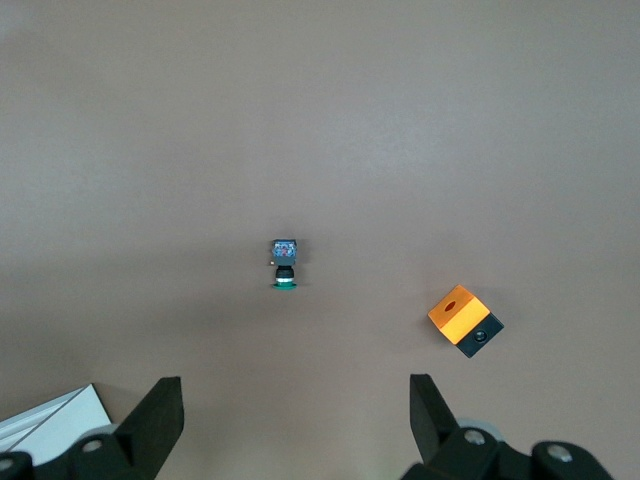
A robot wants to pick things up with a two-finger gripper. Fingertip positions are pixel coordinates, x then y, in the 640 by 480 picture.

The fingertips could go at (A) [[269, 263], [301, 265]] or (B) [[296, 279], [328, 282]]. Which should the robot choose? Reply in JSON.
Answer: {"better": "A", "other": "finger_hits_object"}

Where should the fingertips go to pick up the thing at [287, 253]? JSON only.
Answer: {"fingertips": [[269, 262], [302, 263]]}

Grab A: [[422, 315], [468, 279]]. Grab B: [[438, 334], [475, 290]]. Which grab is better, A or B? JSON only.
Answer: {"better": "B", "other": "slips"}

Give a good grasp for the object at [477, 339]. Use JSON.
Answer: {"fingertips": [[444, 339], [488, 304]]}

